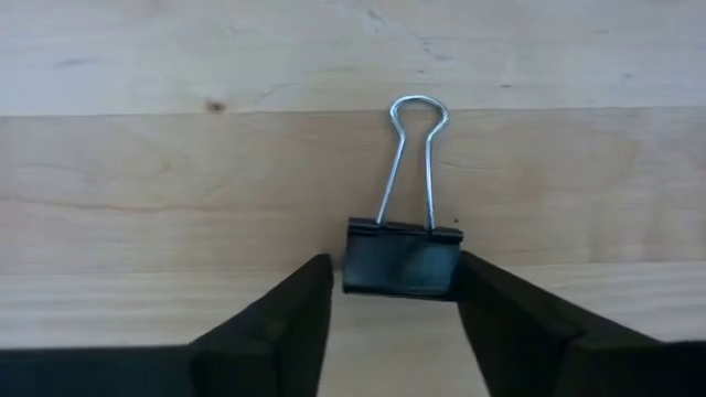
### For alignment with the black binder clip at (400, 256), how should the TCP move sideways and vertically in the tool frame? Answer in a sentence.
In its own frame, the gripper should go toward the black binder clip at (400, 256) by 0.2 cm to the right and 0.8 cm up.

